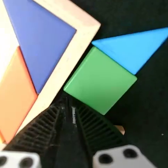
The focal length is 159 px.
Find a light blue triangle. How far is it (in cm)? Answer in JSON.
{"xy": [133, 47], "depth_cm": 10.1}
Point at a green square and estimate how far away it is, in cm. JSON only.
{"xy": [100, 80], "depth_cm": 11.0}
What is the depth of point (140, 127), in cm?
13.0
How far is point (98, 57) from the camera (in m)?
0.10
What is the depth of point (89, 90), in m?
0.11
